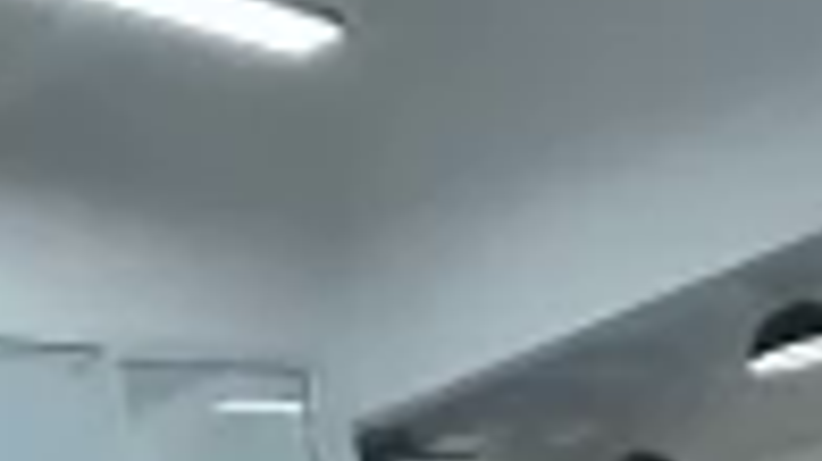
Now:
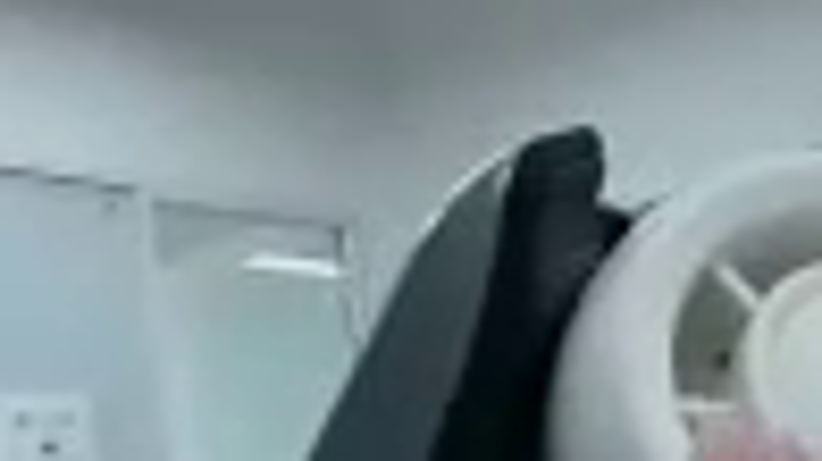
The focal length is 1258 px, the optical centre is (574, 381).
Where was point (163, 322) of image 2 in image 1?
out of view
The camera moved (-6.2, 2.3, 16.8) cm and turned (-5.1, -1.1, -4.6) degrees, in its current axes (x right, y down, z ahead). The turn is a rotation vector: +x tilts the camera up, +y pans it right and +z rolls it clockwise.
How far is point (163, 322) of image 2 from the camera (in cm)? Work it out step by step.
Match in image 1: out of view, so can't triangulate
Depth ≈ 392.6 cm
